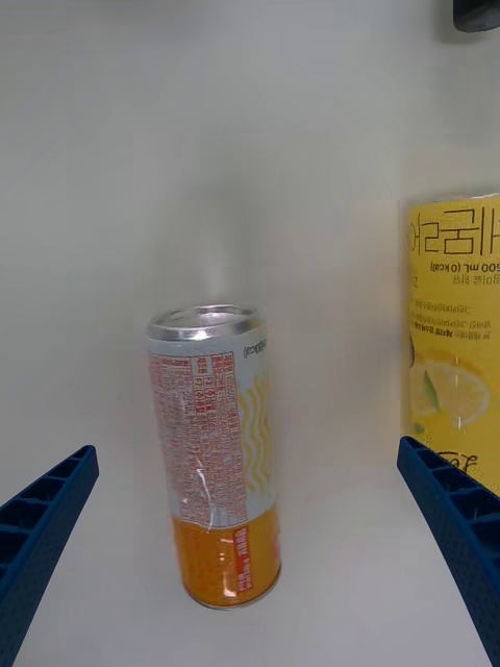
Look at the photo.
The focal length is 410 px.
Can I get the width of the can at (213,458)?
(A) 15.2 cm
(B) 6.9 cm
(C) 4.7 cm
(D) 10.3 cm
C
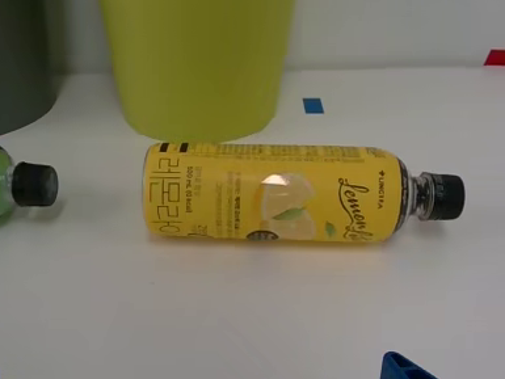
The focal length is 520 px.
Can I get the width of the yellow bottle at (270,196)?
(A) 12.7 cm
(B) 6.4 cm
B
